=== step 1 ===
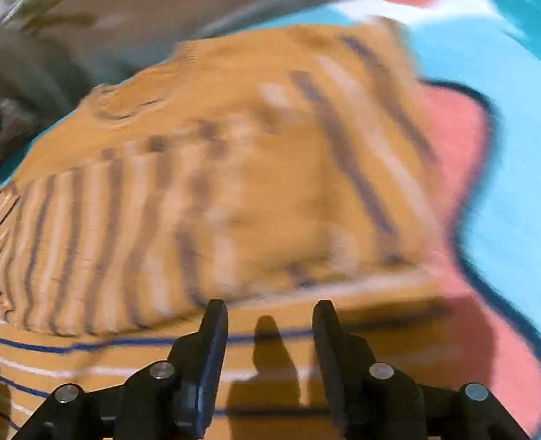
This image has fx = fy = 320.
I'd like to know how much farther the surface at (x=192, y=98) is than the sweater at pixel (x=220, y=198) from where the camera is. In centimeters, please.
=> 3.6 cm more distance.
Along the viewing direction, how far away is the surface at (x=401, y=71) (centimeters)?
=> It's about 16.2 cm away.
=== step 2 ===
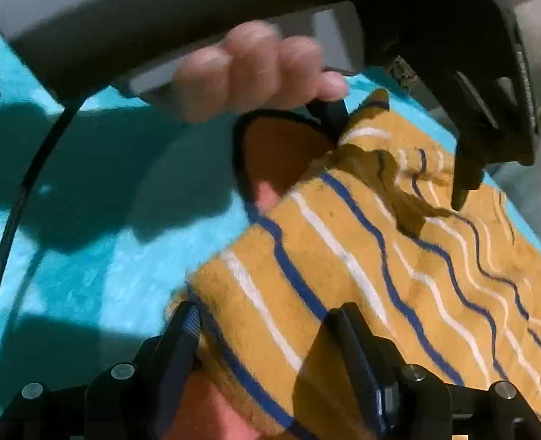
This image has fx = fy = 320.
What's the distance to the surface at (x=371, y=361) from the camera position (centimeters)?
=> About 7.9 cm.
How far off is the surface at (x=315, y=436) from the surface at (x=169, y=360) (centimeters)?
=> Just about 6.7 cm.
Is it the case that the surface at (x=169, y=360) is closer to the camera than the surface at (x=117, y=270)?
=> yes
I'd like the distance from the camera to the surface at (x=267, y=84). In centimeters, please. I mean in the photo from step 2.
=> It's roughly 8.0 cm from the lens.
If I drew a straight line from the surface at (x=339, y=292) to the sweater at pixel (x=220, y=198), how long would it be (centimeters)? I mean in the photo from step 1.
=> Close to 8.6 cm.
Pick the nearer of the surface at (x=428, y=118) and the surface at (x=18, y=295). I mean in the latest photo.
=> The surface at (x=18, y=295) is closest.
